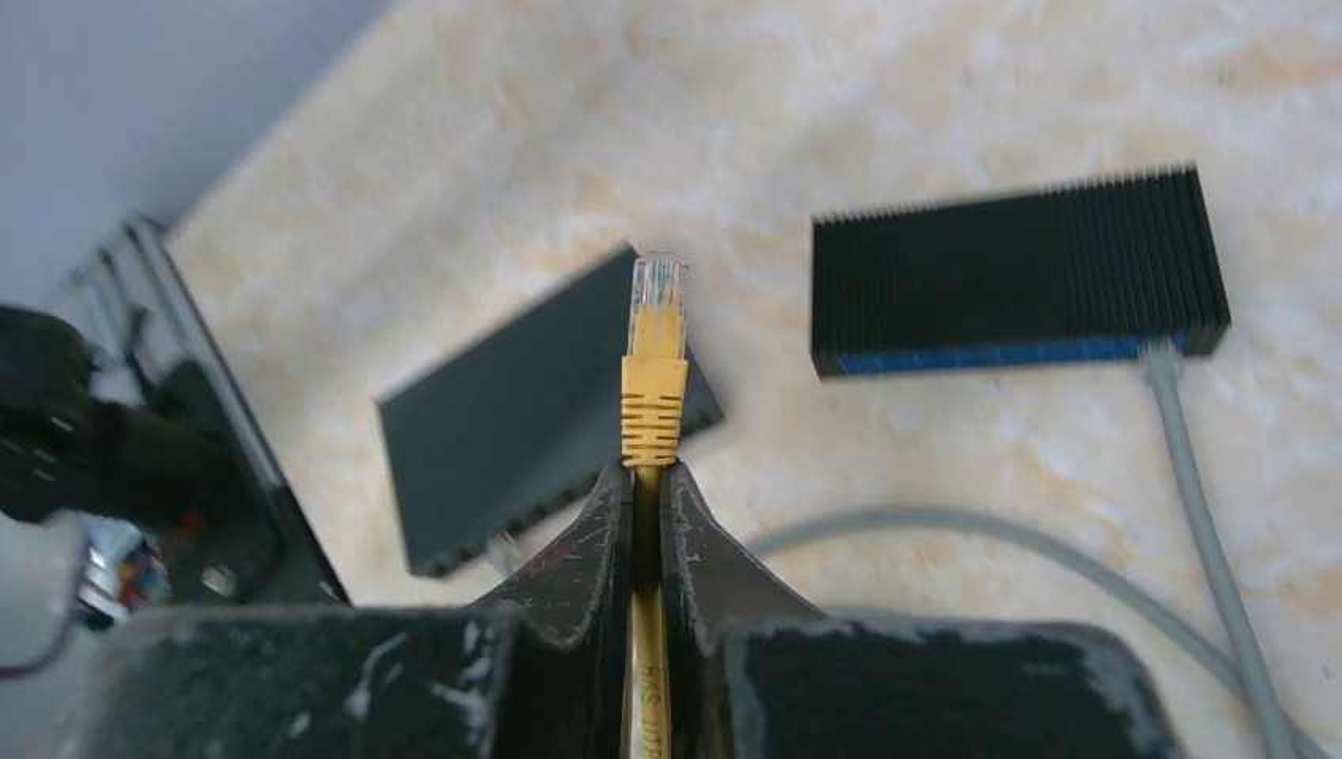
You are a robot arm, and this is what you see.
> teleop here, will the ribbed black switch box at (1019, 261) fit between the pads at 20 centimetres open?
Yes.
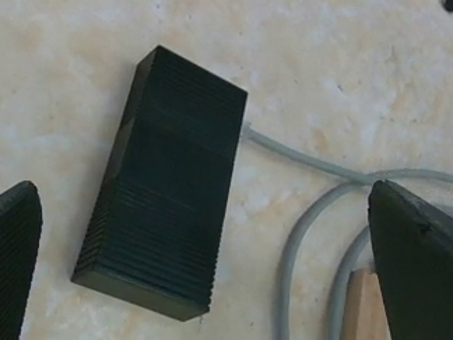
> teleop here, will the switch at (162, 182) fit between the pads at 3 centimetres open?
No.
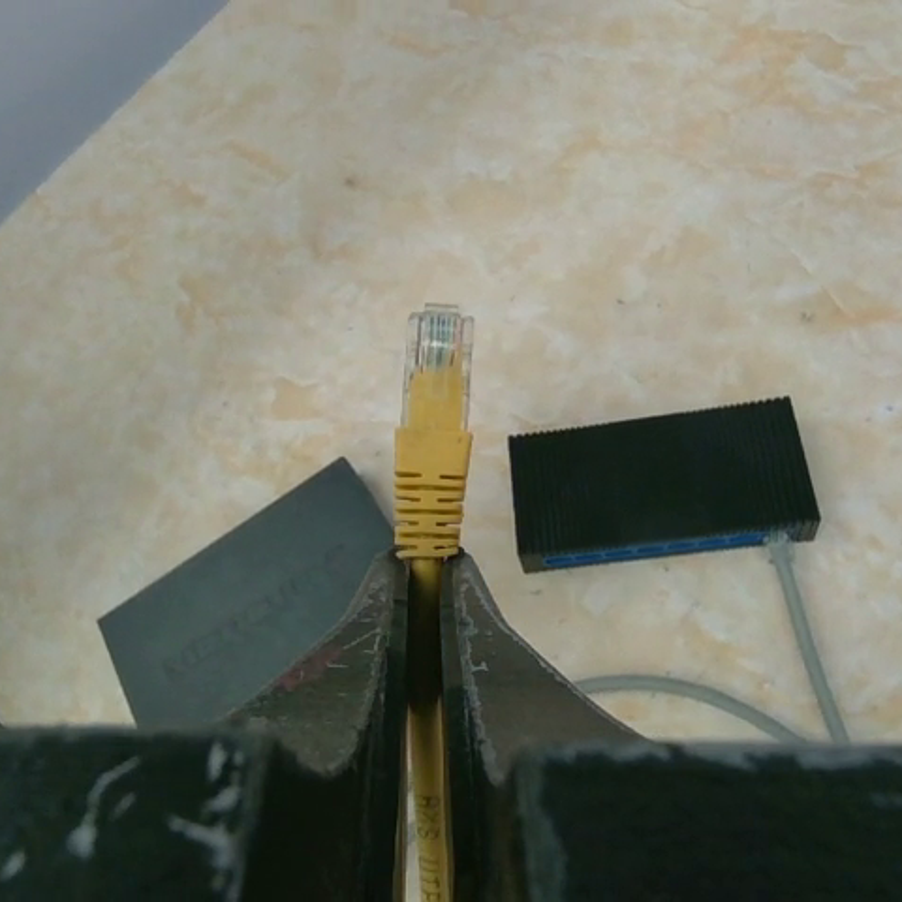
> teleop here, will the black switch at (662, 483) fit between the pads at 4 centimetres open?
No.
